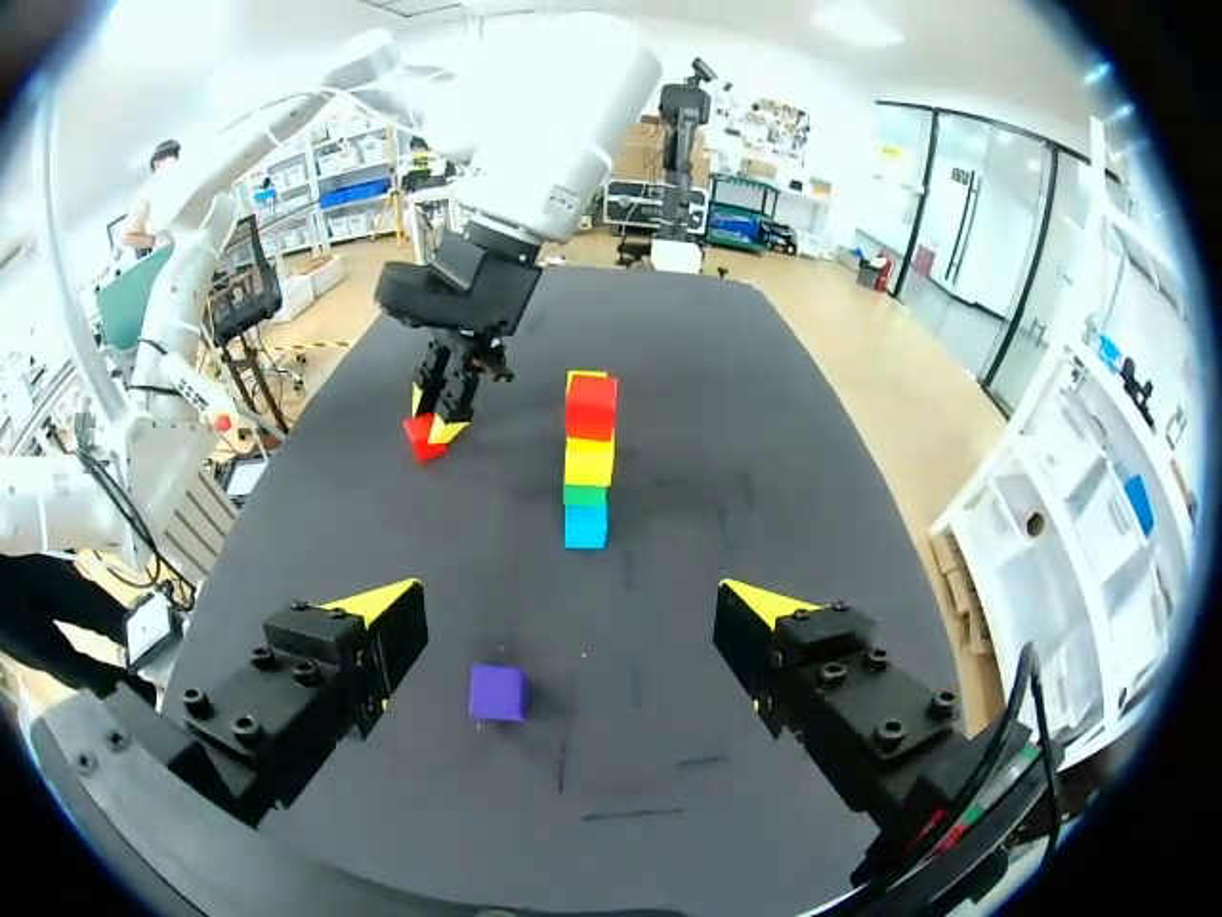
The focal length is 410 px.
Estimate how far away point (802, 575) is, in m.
0.28
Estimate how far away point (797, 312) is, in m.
2.47
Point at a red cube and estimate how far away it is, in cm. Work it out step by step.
Location: (592, 392)
Endpoints: (589, 438), (592, 377)
Apparent size = √((592 − 589)² + (438 − 377)²) = 61 px
Real size ≈ 3.8 cm
Distance = focal length × real size ÷ apparent size = 410 × 3.8 ÷ 61 = 25.5 cm
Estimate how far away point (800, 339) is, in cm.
219.8
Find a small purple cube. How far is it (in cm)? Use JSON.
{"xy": [499, 686], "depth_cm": 19.7}
